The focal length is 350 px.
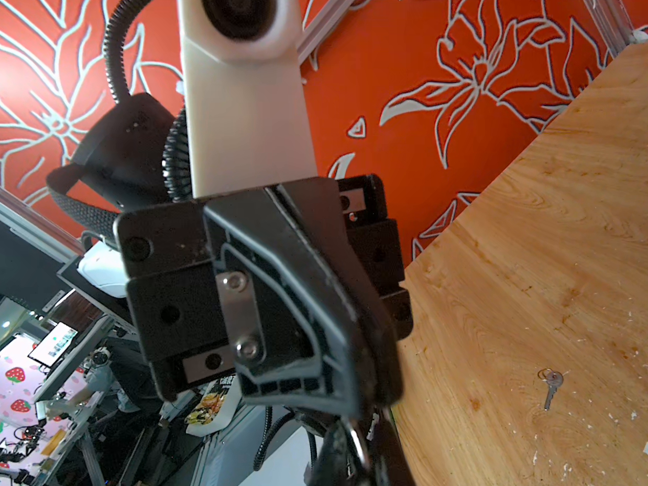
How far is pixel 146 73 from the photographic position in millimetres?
641

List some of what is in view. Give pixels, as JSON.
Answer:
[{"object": "metal key ring", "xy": [355, 446]}]

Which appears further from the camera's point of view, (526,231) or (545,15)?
(545,15)

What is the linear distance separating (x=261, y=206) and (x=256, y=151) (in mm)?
30

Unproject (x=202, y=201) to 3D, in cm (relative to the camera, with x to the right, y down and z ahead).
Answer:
(-3.8, -1.3, 11.8)

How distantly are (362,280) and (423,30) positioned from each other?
2.291 ft

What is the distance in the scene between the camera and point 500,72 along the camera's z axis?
2.166ft

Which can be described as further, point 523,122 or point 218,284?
point 523,122

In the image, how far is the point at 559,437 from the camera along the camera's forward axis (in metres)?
0.323

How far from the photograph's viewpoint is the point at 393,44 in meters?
0.639

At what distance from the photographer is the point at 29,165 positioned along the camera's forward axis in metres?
0.686

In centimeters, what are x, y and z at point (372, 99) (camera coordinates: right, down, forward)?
(9.7, -26.0, 67.2)

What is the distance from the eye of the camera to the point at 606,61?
65.7cm

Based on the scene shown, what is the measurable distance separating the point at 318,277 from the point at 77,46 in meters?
0.746

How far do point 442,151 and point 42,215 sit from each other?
0.781m

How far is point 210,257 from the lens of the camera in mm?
118

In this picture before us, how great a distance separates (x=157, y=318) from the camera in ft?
0.405

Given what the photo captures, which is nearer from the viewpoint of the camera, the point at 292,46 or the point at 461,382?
the point at 292,46
